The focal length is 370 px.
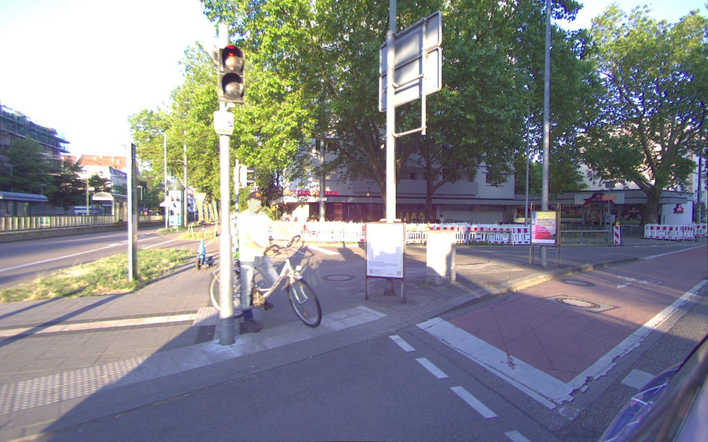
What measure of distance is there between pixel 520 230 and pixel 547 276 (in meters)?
13.1

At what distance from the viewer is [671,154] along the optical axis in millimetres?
32198

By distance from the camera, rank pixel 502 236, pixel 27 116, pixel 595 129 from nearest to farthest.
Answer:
pixel 502 236 < pixel 595 129 < pixel 27 116

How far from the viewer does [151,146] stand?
174 ft

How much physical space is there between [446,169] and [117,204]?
3420 cm

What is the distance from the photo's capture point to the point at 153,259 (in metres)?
11.0

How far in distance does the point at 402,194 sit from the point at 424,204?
3.05 m

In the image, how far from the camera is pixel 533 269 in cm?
912

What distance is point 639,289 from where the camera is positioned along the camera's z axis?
7.76 meters

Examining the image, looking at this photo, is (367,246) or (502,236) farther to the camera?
(502,236)

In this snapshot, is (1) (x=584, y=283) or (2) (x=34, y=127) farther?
(2) (x=34, y=127)

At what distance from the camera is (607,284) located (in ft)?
26.5

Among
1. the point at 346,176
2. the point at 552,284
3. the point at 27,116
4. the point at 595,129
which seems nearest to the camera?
the point at 552,284

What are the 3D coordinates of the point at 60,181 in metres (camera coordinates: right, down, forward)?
(-55.41, -6.63, 70.24)

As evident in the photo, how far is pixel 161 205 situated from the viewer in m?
31.5

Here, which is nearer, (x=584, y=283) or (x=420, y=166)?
(x=584, y=283)

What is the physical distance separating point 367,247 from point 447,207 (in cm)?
3756

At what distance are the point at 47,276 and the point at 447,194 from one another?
38.0m

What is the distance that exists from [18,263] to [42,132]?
3016 inches

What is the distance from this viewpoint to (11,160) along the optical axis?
182ft

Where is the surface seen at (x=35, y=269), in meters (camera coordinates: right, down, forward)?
(-8.74, 1.40, 10.21)

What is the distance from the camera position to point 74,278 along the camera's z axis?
7859mm

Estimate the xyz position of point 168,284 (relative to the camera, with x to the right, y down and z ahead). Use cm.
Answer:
(-366, 131, 740)
